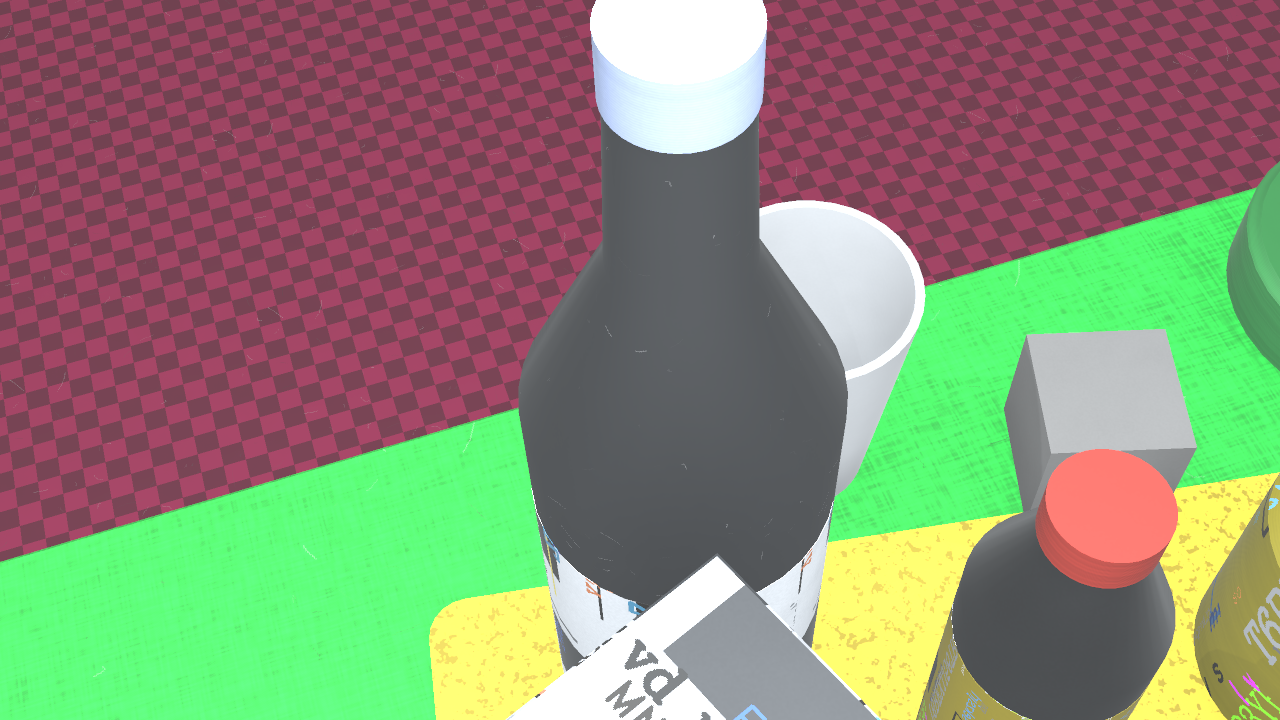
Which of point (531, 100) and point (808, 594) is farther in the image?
point (531, 100)

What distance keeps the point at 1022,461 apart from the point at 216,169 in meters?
1.416

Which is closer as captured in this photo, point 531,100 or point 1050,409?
point 1050,409

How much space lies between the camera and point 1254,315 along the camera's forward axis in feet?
1.895

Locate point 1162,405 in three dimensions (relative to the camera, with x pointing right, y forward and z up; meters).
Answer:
(0.173, 0.516, -0.015)

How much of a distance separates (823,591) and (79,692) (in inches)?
9.98

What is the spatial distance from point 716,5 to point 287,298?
1.474 metres

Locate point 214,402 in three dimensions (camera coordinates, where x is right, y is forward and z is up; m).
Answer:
(-0.441, 1.612, -0.044)

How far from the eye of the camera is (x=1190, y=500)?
1.800 feet

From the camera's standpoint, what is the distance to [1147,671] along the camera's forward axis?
1.271 ft

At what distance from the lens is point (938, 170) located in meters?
1.761

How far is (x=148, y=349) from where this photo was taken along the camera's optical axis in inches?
65.07

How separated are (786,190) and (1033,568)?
4.587 feet

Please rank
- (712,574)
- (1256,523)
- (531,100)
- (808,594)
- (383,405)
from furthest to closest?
(531,100) > (383,405) > (1256,523) > (808,594) > (712,574)

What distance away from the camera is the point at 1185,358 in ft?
1.923

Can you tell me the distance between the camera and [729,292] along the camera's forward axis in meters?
0.306

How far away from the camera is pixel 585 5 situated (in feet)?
6.326
